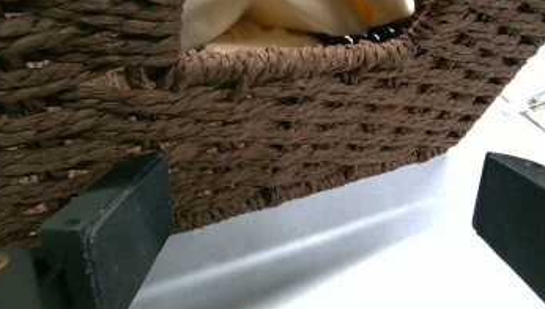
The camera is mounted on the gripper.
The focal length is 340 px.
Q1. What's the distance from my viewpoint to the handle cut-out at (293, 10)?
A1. About 0.187 m

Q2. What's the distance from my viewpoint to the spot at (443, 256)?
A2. About 0.156 m

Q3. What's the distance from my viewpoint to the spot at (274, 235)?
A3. About 0.148 m

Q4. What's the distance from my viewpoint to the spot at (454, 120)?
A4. About 0.175 m

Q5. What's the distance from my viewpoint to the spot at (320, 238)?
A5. About 0.152 m

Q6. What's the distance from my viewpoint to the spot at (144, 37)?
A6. About 0.078 m

